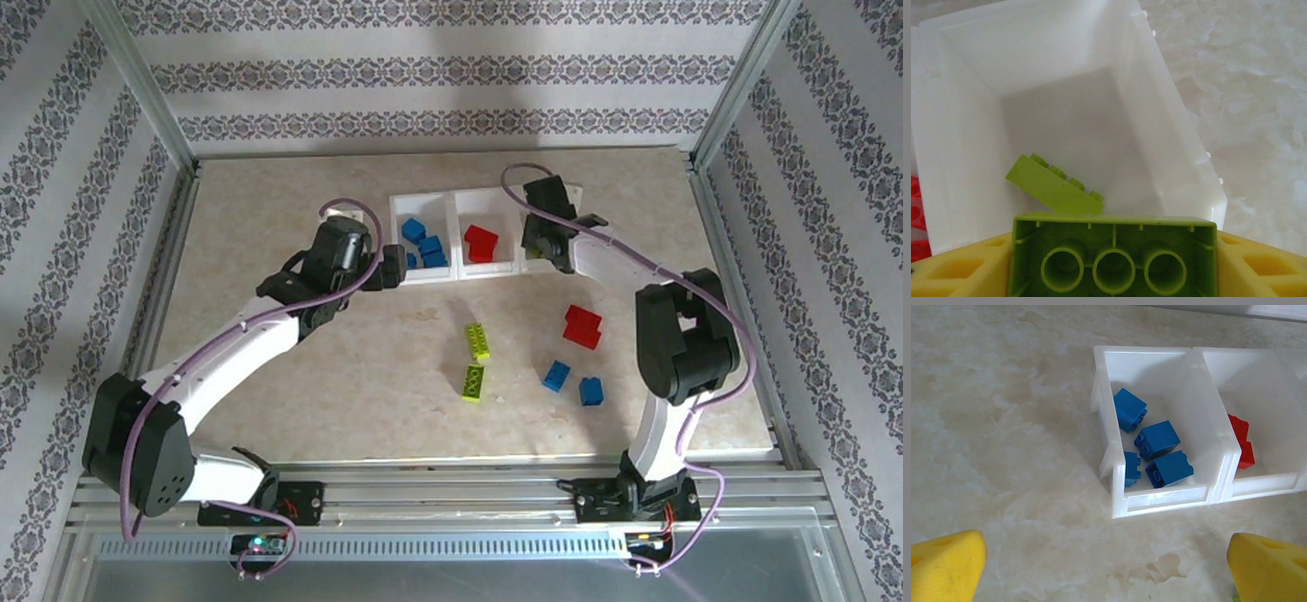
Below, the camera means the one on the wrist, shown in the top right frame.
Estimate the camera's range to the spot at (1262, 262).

7.1 centimeters or so.

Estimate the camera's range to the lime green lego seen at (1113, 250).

7.3 centimeters or so.

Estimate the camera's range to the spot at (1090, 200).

15.3 centimeters or so.

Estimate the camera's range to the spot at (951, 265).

6.9 centimeters or so.

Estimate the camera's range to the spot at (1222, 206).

11.3 centimeters or so.

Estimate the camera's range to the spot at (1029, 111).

20.3 centimeters or so.

